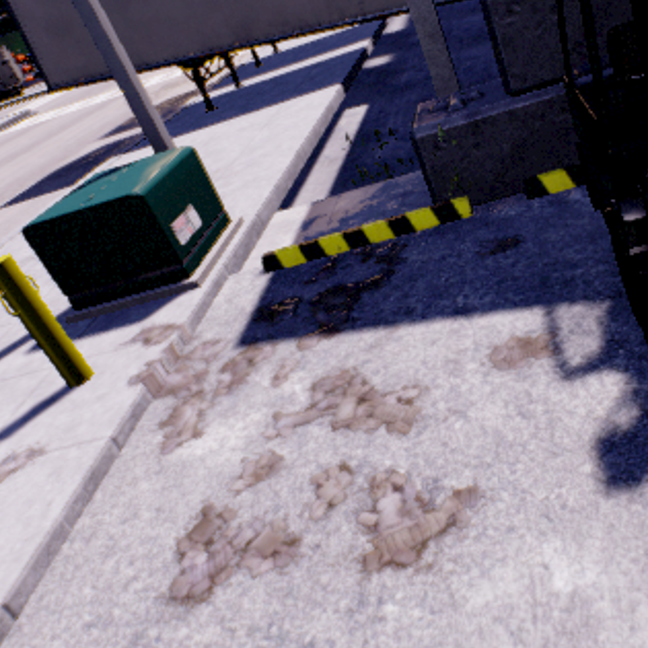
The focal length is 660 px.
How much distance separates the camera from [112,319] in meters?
7.04

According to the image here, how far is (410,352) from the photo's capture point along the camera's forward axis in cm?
469

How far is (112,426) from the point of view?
17.3ft

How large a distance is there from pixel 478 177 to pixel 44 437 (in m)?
4.24

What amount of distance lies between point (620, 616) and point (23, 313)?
4824 millimetres

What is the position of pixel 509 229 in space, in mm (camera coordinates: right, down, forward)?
(1650, -844, 5584)

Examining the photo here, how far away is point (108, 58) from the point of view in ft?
24.4

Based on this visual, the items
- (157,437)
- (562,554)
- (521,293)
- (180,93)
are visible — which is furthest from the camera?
(180,93)

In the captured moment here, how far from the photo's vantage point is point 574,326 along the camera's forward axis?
4.13 meters

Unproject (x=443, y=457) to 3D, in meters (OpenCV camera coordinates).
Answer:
(0.69, 0.73, 3.73)

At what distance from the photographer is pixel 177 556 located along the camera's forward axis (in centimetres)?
405

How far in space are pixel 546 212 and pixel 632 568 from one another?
356 cm

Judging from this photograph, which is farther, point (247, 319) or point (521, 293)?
point (247, 319)

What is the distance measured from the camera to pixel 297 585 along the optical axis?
3.49m

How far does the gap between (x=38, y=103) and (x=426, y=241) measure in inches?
1685

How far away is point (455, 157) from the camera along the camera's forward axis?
6.15m

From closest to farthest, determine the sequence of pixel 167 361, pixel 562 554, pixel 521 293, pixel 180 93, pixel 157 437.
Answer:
pixel 562 554 → pixel 521 293 → pixel 157 437 → pixel 167 361 → pixel 180 93

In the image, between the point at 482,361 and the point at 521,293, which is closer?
the point at 482,361

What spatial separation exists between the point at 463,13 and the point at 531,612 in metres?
20.8

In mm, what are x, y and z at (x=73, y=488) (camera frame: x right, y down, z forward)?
(-1542, 1017, 4796)

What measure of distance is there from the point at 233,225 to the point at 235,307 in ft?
5.44

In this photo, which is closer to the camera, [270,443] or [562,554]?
[562,554]

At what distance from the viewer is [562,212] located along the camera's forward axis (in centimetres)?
544
